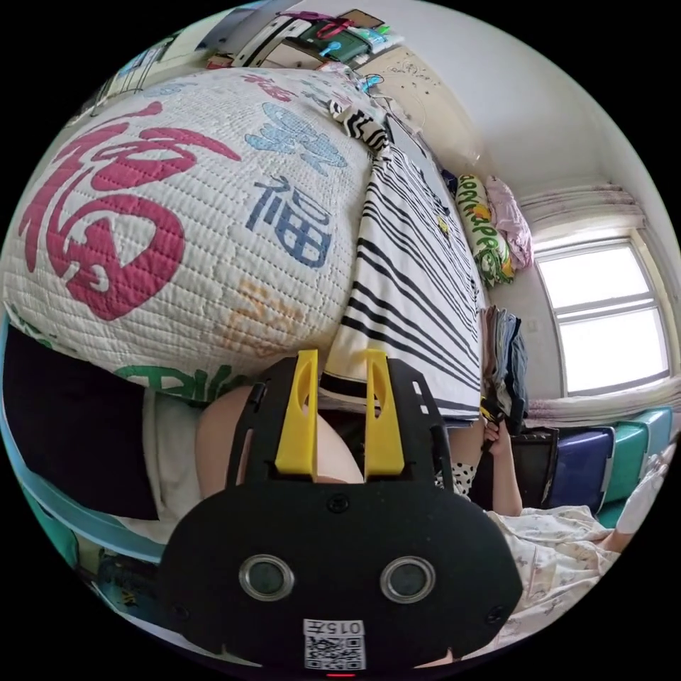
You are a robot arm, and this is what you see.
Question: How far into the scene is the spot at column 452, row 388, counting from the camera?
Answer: 37.4 cm

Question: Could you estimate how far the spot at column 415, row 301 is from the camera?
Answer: 29.9 cm

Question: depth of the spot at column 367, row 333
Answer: 21.4 cm

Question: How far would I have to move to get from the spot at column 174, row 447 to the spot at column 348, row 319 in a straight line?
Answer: 40.3 cm

